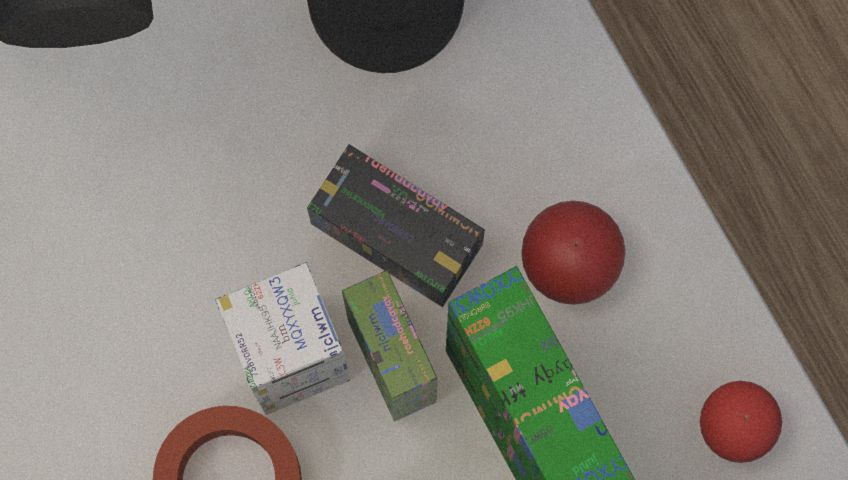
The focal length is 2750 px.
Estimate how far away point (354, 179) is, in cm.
214.4
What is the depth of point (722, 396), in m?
2.144
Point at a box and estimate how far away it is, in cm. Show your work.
Location: (284, 338)
Endpoints: (238, 358), (330, 320)
Size in pixels = sqrt((330 - 238)**2 + (358 - 320)**2) = 100 px
Real size ~ 7.3 cm
Depth = focal length * real size / size in pixels = 2750 * 7.3 / 100 = 200.8 cm
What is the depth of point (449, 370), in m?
2.198
